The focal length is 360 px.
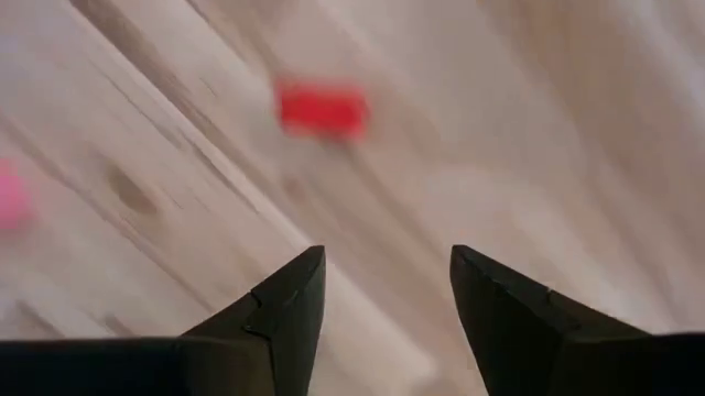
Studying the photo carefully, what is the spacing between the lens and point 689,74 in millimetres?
131

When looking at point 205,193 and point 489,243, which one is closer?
point 489,243

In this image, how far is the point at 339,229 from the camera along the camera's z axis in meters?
0.19

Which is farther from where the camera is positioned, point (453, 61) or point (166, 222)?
point (166, 222)

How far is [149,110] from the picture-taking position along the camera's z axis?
0.602 ft

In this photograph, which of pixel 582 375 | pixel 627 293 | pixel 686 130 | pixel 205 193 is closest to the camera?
pixel 582 375

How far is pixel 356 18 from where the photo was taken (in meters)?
0.15

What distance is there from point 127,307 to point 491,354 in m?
0.26

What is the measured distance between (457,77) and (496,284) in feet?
0.33

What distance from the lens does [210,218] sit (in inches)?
7.90

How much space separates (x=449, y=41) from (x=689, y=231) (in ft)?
0.43

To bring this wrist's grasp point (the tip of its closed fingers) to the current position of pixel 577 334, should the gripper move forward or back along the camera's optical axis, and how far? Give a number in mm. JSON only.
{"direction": "back", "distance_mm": 53}

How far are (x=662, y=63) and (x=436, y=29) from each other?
84 mm

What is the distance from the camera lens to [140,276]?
0.23 meters

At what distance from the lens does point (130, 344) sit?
0.113ft

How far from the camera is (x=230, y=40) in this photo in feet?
0.53

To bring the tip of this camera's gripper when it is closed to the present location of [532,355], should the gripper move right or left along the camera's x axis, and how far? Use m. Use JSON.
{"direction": "right", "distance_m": 0.021}

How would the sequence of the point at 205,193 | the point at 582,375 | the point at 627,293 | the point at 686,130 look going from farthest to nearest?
the point at 205,193
the point at 627,293
the point at 686,130
the point at 582,375

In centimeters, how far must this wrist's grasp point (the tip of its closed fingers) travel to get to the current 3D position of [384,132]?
7.2

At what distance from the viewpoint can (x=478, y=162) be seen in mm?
159

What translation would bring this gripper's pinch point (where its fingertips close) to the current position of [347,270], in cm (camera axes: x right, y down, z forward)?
(-1.8, 2.1, 8.5)

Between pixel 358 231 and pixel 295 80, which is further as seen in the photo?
pixel 358 231

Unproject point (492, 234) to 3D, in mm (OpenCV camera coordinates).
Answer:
(63, 17, 169)

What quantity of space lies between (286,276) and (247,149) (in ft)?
0.37

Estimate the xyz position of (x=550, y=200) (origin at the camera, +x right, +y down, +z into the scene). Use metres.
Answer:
(0.084, 0.001, 0.158)

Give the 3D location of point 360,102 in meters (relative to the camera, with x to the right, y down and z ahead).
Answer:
(0.000, -0.042, 0.157)

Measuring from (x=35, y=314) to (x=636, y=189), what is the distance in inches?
15.55
